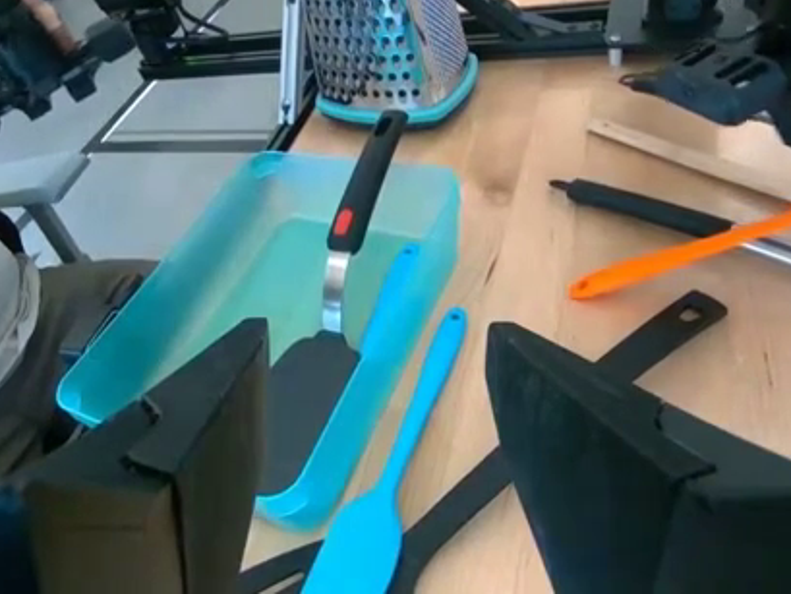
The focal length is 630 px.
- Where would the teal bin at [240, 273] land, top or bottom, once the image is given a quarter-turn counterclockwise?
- bottom
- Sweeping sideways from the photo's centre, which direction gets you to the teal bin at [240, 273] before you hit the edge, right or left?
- left
